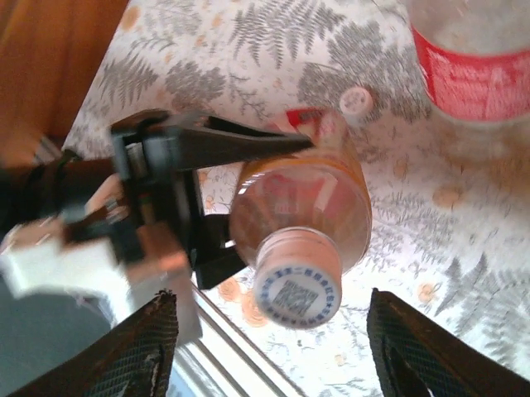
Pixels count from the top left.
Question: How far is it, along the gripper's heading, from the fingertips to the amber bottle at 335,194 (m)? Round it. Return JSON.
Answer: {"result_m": 0.05}

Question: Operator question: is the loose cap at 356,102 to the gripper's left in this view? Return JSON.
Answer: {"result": false}

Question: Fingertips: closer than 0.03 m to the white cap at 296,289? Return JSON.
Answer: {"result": true}

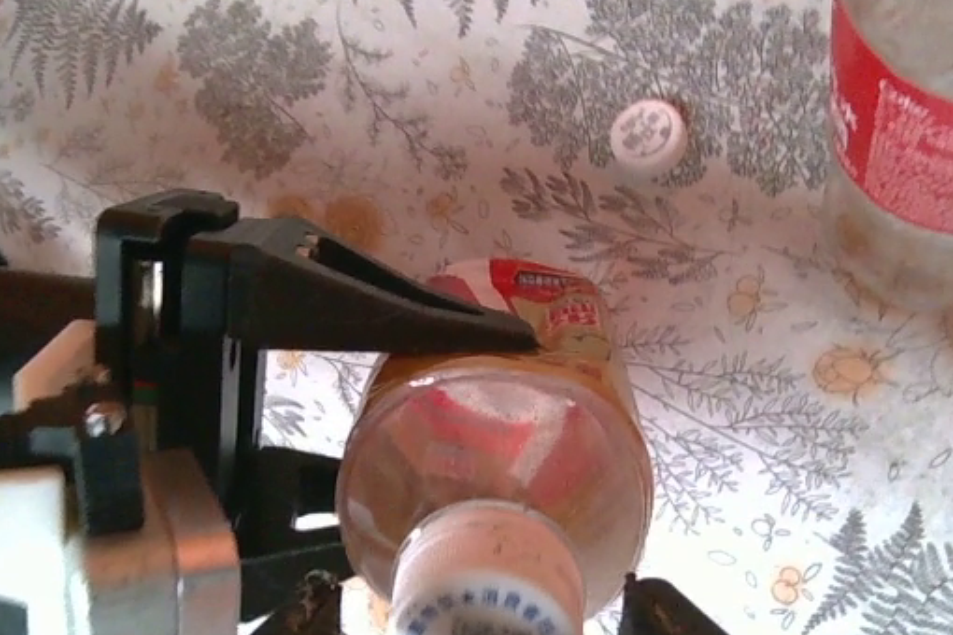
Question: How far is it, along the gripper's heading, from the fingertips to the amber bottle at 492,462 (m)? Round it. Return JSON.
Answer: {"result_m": 0.04}

